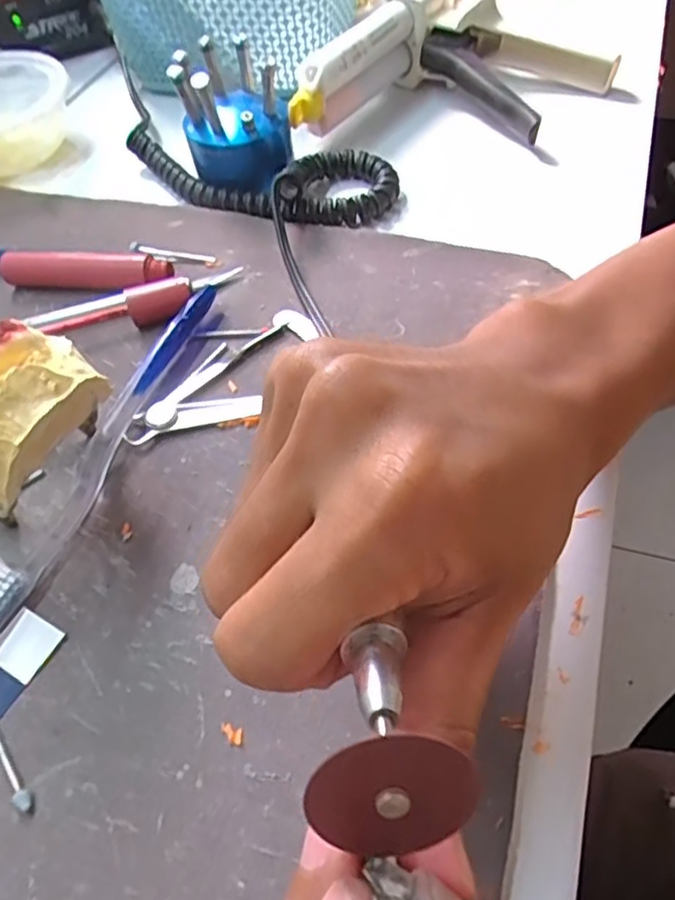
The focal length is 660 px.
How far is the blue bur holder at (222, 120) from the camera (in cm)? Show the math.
Edge pixels: (207, 34), (255, 193)
Physical size ≈ 9.3 cm
Size in the image = √((255 − 207)² + (193 − 34)²) = 166 px
Depth = focal length × physical size ÷ size in the image = 660 × 9.3 ÷ 166 = 37.0 cm
